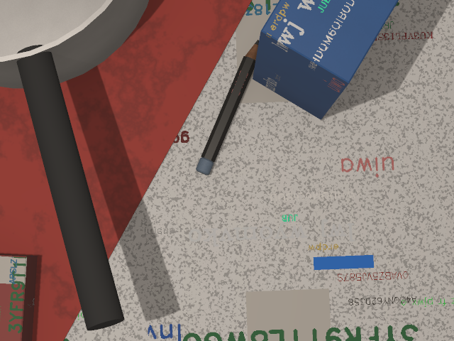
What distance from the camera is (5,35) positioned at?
0.700 m

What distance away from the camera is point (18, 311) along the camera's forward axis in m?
0.651

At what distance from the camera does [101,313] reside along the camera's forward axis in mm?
546

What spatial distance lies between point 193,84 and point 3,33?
14.0 centimetres

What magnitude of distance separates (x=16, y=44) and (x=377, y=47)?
0.849ft

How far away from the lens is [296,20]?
1.792ft

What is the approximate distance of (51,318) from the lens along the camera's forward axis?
68.9cm

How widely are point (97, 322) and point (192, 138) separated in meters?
0.195

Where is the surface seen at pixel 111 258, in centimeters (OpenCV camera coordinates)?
(-8.2, 6.3, 69.4)

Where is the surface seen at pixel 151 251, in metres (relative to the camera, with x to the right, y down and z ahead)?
(-0.054, 0.058, 0.695)

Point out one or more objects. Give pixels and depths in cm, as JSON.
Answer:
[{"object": "pencil", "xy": [228, 111], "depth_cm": 69.3}]

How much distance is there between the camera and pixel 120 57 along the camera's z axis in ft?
2.307

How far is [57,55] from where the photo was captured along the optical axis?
0.614 m

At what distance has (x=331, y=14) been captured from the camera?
1.793 ft

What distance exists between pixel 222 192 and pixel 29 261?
0.143 metres
